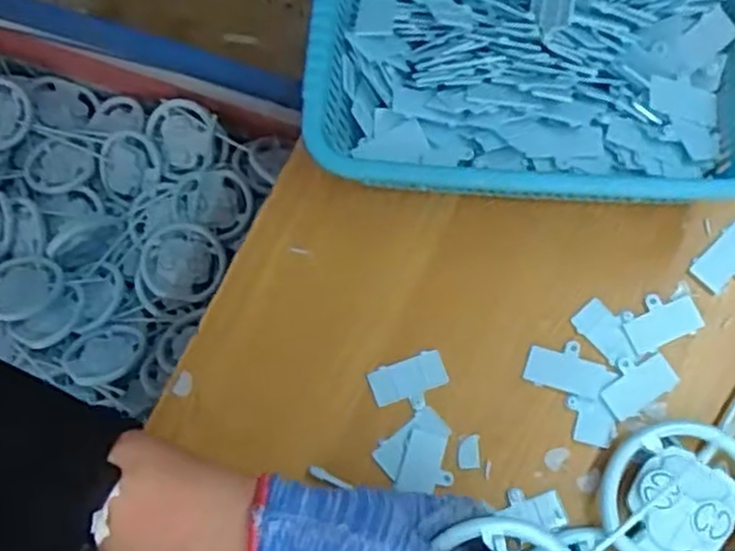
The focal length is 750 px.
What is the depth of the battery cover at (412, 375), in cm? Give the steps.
Endpoints: (372, 397), (445, 369)
Physical span ≈ 5.4 cm
Apparent span = √((445 - 372)² + (397 - 369)²) = 78 px
Distance from the camera = focal length · physical span / apparent span = 750 · 5.4 / 78 = 51.9 cm
